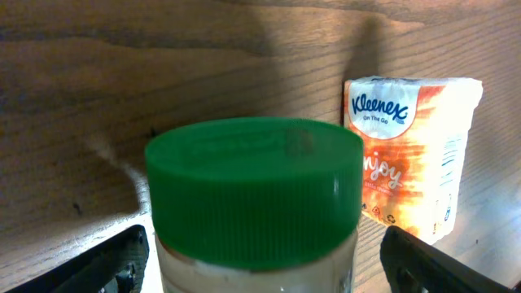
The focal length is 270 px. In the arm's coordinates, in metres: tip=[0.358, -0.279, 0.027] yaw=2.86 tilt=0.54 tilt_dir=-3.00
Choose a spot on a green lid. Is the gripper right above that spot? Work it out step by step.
Green lid: pixel (256, 177)
Where the gripper would land: (225, 202)
Gap right in the picture ≈ -0.016 m (measured parallel to the ground, though from here the point appears right of the landing spot)
Gap up in the picture ≈ 0.036 m
Picture right, in the arm's axes = (cos(yaw), sin(yaw)) = (cos(2.86), sin(2.86)) = (-0.961, 0.278)
Picture up, in the arm's axes = (-sin(yaw), cos(yaw)) = (-0.278, -0.961)
Move = gap right × picture right + gap up × picture up = -0.016 × (-0.961, 0.278) + 0.036 × (-0.278, -0.961) = (0.005, -0.039) m
Target = tip + move = (0.358, -0.279) + (0.005, -0.039) = (0.363, -0.318) m
Length of the move = √(0.005² + (-0.039)²) = 0.039 m
Lined up (within 0.02 m)? 0.039 ≥ 0.02, so no
